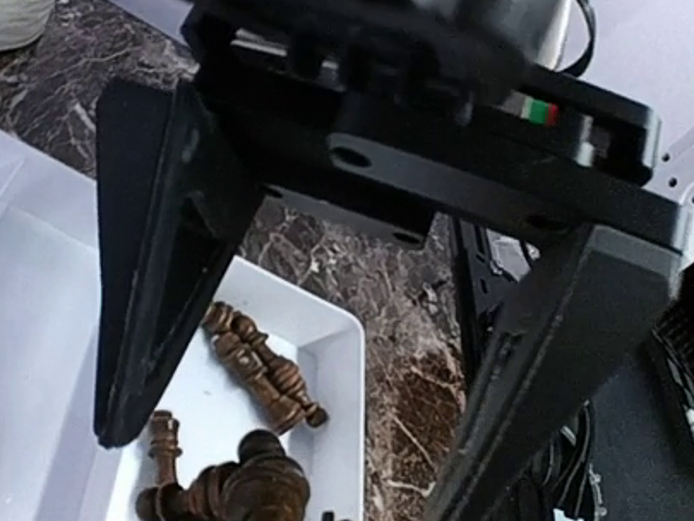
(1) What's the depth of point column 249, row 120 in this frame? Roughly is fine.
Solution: 0.12 m
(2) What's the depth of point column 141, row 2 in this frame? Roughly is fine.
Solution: 0.46 m
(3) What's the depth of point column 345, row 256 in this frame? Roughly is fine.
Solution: 0.39 m
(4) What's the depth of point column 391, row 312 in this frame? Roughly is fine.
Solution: 0.39 m
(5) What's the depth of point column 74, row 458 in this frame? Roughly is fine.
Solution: 0.20 m
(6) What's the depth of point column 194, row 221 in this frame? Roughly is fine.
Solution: 0.14 m
